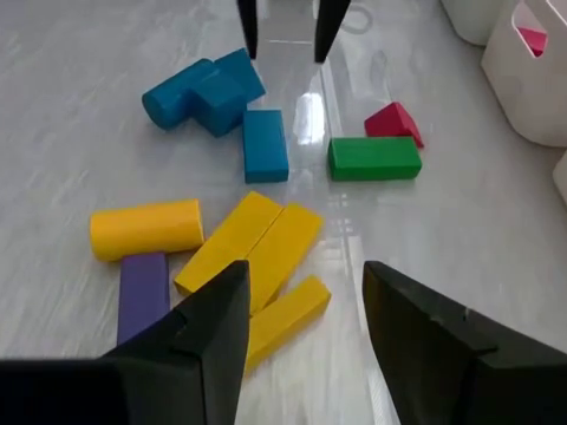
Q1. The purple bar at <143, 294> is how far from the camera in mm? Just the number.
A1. 201

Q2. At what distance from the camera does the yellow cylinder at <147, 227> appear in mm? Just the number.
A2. 211

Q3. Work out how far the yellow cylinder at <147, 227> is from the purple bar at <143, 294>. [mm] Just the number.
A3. 37

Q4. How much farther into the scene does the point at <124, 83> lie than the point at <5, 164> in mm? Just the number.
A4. 60

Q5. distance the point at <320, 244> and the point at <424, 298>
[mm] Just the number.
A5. 161

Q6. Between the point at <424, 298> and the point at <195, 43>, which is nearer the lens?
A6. point at <424, 298>

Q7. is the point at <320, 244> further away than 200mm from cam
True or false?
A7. true

